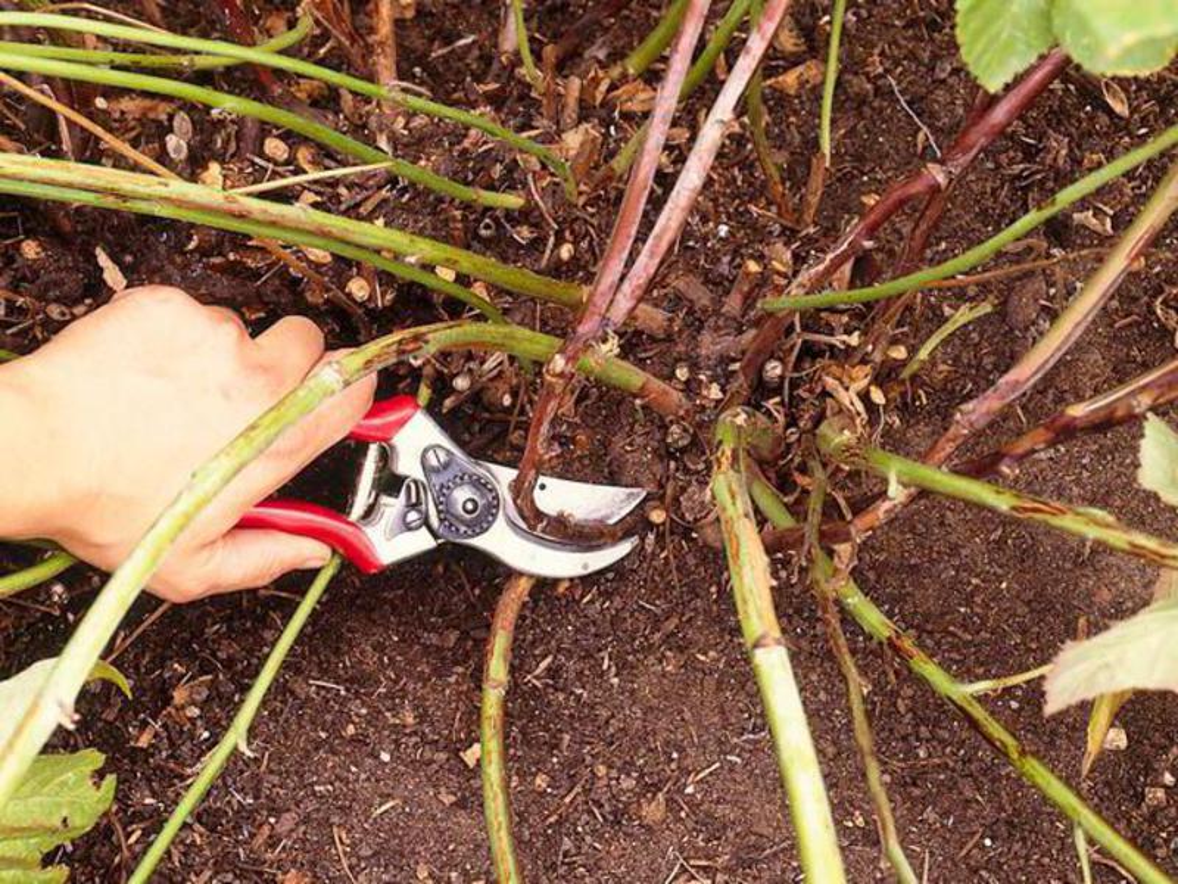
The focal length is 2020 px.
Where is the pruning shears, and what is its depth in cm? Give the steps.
Pixel: (448, 503)
Endpoints: (256, 506), (636, 541)
Apparent span = √((636 - 256)² + (541 - 506)²) = 382 px
Actual span ≈ 13.5 cm
Depth = focal length × actual span / apparent span = 2020 × 13.5 / 382 = 71.4 cm
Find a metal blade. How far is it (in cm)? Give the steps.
Pixel: (575, 497)
Endpoints: (479, 464), (633, 509)
Apparent span = √((633 - 479)² + (509 - 464)²) = 160 px
Actual span ≈ 5.9 cm
Depth = focal length × actual span / apparent span = 2020 × 5.9 / 160 = 74.5 cm
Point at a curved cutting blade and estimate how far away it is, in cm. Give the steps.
Pixel: (547, 551)
Endpoints: (463, 541), (623, 557)
Apparent span = √((623 - 463)² + (557 - 541)²) = 161 px
Actual span ≈ 5.8 cm
Depth = focal length × actual span / apparent span = 2020 × 5.8 / 161 = 72.8 cm
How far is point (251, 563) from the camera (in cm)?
68.8
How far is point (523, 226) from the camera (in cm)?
76.8
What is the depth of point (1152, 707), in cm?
76.7
